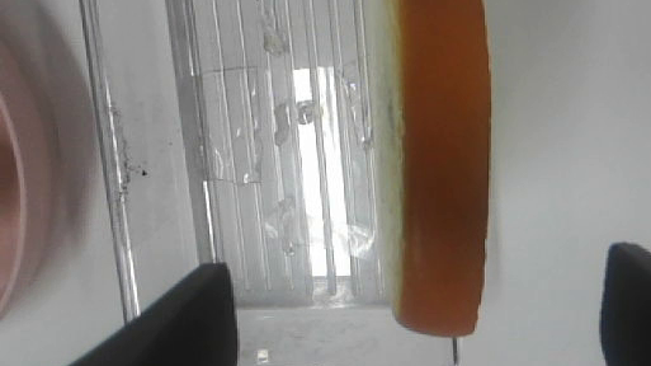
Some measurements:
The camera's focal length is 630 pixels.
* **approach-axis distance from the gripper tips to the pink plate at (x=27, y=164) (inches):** 5.9
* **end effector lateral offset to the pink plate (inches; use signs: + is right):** -6.2
